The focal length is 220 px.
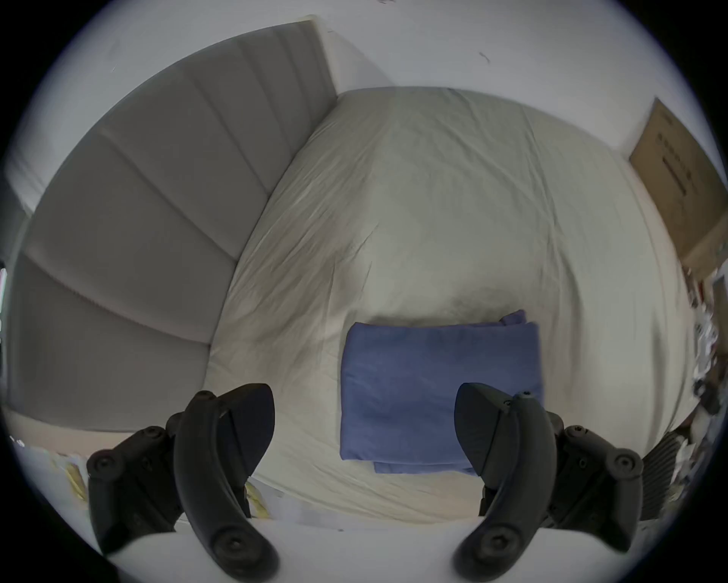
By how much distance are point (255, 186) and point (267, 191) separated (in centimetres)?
3.8

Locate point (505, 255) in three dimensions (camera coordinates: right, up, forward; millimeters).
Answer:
(212, 56, 275)

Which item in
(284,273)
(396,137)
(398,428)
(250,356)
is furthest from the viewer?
(396,137)

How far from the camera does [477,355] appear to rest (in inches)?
8.44

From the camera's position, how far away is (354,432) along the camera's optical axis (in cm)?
20.1

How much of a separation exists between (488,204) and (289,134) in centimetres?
46.2

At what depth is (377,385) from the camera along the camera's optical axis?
22.1 cm

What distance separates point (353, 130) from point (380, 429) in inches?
24.19

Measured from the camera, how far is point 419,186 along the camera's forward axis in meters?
0.34

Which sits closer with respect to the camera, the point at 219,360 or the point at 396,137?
the point at 219,360

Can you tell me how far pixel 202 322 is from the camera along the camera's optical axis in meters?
0.29

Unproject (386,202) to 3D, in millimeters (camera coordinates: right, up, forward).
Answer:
(38, 150, 339)

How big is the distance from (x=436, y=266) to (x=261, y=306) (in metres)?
0.26

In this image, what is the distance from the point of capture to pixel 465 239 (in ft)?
0.96

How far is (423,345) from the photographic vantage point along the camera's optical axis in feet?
0.75

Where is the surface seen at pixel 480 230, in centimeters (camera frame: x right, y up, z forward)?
(18.0, 9.6, 29.5)

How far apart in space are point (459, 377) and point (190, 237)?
0.40 metres

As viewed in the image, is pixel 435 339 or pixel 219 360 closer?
pixel 435 339

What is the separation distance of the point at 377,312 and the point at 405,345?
6.3cm

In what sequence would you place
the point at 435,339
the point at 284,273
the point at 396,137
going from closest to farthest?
the point at 435,339, the point at 284,273, the point at 396,137

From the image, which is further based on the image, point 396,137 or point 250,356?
point 396,137

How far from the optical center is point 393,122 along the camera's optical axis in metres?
0.44

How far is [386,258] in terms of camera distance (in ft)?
0.99
